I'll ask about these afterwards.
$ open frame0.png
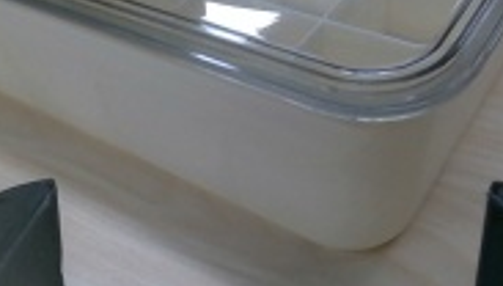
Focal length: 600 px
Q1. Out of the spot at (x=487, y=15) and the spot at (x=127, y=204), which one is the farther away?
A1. My answer is the spot at (x=127, y=204).

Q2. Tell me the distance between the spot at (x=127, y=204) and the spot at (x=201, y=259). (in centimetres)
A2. Looks like 4.2 cm.

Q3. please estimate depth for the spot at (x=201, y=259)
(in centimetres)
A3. The depth is 21.7 cm.

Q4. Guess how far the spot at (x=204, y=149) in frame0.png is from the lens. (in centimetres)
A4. It's roughly 20.9 cm from the lens.

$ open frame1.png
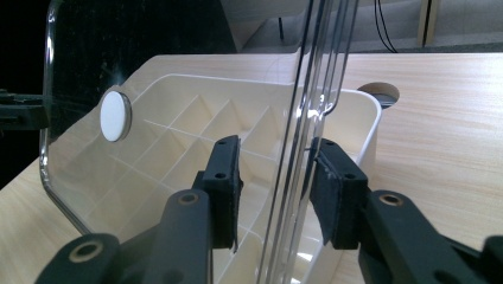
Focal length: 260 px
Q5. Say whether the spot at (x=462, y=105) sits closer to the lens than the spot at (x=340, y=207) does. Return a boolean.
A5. false

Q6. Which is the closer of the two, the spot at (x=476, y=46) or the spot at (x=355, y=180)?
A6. The spot at (x=355, y=180), by the look of it.

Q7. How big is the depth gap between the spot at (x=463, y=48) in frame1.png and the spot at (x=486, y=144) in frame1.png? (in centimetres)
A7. The spot at (x=463, y=48) in frame1.png is farther by 98.1 cm.

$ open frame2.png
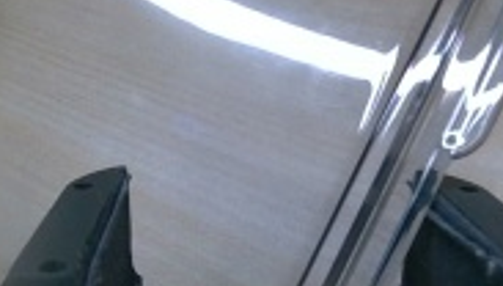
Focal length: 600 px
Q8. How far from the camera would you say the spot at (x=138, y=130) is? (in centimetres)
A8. 14.1 cm or so.

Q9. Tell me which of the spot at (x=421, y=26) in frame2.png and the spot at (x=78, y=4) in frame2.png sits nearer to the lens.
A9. The spot at (x=421, y=26) in frame2.png is closer to the camera.

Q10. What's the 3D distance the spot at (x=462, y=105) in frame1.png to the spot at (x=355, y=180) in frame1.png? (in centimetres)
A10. Approximately 26.0 cm.

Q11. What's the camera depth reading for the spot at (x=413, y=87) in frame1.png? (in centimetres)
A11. The spot at (x=413, y=87) in frame1.png sits about 28.9 cm away.

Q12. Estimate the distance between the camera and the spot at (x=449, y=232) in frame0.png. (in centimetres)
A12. Roughly 21.9 cm from the viewpoint.

